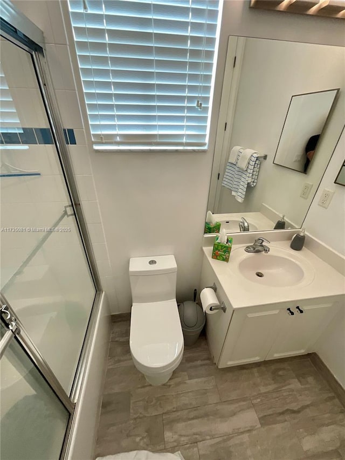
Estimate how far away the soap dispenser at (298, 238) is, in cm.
137.9
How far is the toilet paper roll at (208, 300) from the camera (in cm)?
113.4
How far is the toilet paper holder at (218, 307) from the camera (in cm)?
112.6
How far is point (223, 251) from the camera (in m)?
1.246
